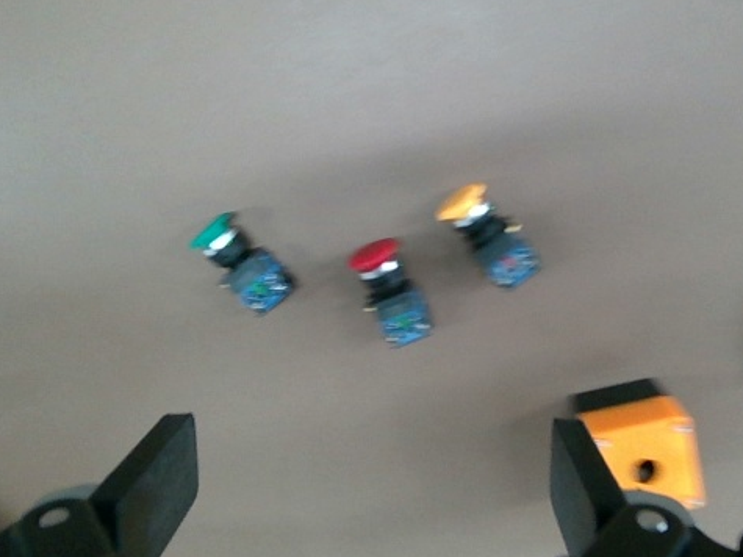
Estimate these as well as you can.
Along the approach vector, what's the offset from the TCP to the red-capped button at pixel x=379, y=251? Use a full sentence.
Along the tool axis, the red-capped button at pixel x=379, y=251 sits beyond the tool tip by 11.8 in.
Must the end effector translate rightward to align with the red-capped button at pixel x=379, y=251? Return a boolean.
False
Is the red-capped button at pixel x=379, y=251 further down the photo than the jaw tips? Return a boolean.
False.
